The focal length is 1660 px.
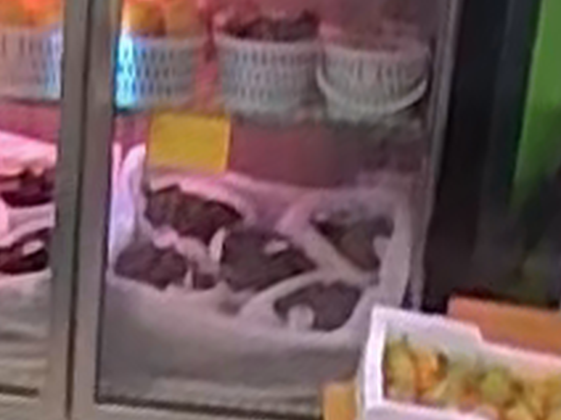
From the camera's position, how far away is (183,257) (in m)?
2.197

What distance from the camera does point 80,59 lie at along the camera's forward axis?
189.8cm

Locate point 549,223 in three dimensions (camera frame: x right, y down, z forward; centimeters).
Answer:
(36.1, 1.9, 230.7)

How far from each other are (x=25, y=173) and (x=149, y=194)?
0.528ft

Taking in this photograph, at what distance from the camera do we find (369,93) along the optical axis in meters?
1.922

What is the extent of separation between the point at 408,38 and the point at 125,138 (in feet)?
1.175

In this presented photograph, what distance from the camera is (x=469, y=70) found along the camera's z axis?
189.2 cm

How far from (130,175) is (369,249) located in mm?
323

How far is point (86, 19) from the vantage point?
188.8 centimetres

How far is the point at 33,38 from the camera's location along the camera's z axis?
181.6 centimetres

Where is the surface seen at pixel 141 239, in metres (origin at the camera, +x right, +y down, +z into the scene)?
(-0.182, 0.038, 2.177)

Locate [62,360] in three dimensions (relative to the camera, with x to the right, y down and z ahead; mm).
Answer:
(-316, 219, 2393)

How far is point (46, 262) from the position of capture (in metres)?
2.263

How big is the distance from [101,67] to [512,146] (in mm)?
489

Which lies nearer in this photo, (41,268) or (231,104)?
(231,104)

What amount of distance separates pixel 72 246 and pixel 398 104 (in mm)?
527

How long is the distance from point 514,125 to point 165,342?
630 mm

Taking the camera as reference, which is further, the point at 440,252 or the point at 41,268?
the point at 41,268

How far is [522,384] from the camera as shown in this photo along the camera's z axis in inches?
75.72

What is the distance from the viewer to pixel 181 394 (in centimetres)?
237.4
